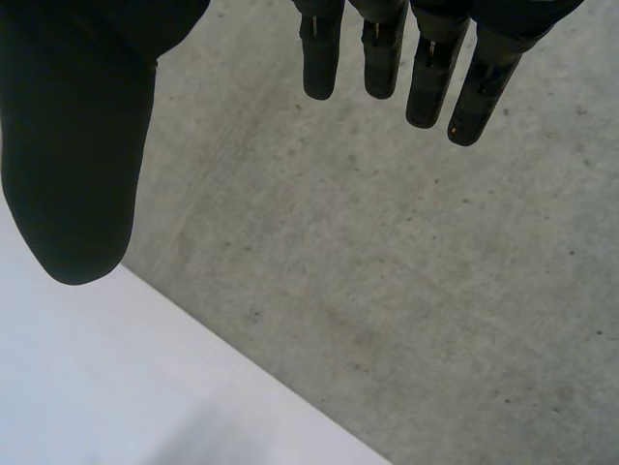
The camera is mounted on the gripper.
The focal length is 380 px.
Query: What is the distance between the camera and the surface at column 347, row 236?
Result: The distance between the lens and the surface at column 347, row 236 is 65.8 centimetres.
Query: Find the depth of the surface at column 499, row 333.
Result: Seen from the camera, the surface at column 499, row 333 lies at a depth of 62.4 centimetres.
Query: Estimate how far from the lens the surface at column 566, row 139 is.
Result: In camera coordinates, the surface at column 566, row 139 has a depth of 58.8 centimetres.
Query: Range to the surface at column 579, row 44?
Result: Looking through the camera, the surface at column 579, row 44 is about 57.6 centimetres away.
